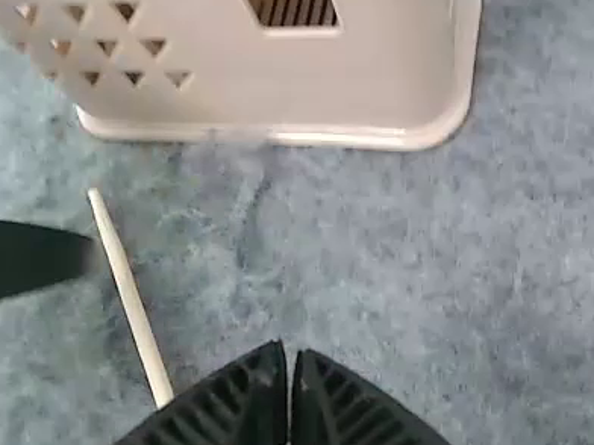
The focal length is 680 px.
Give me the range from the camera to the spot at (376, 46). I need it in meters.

0.173m

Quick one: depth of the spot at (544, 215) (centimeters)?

19.1cm

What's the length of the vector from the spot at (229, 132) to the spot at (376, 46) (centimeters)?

7.0cm

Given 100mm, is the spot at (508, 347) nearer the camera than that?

no

